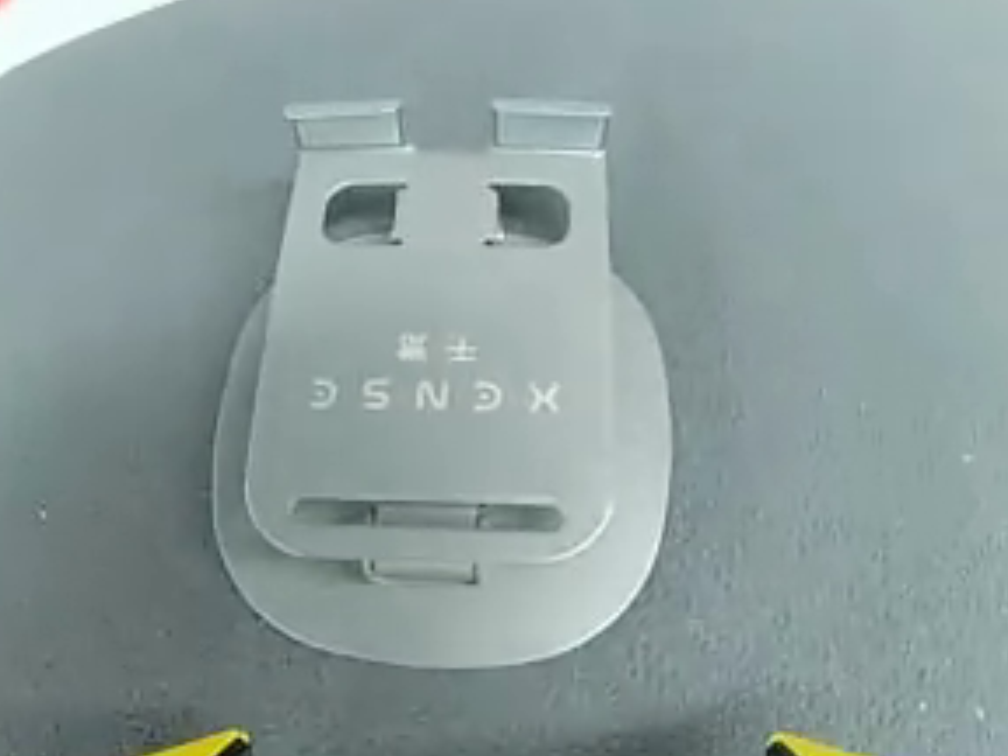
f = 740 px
Planning a pinch grasp: is the phone stand at column 435, row 411 narrower than the 20 cm finger gap? Yes or no?
Answer: yes
What's the depth of the phone stand at column 435, row 411 in this frame? Tell me briefly.
Answer: Roughly 11.6 cm.
